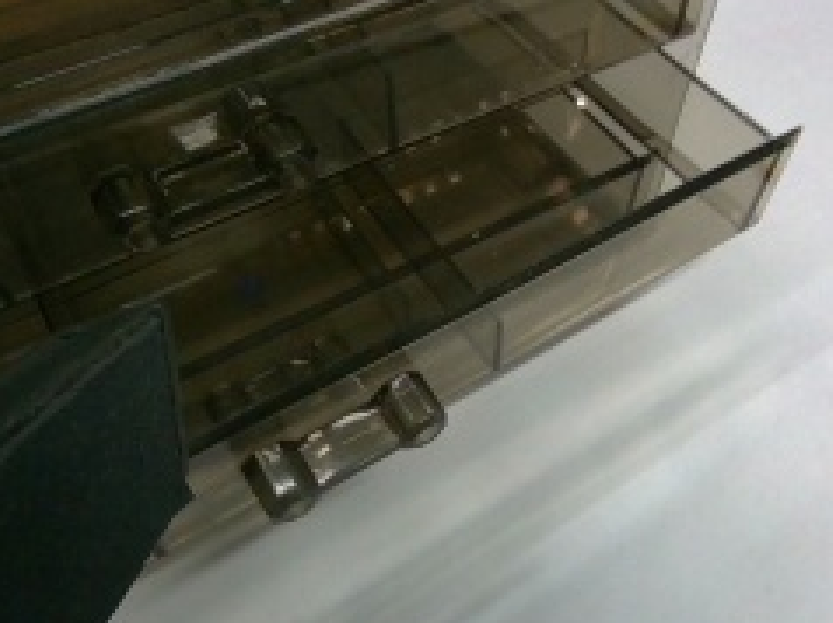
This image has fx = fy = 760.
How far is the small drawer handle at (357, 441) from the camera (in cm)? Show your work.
Actual size ≈ 3.3 cm
Edge pixels: (258, 493), (439, 400)
Apparent size = sqrt((439 - 258)^2 + (493 - 400)^2) = 203 px
Distance = focal length * actual size / apparent size = 760 * 3.3 / 203 = 12.4 cm
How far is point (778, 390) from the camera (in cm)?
20.0
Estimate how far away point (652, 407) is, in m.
0.196
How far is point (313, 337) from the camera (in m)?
0.166
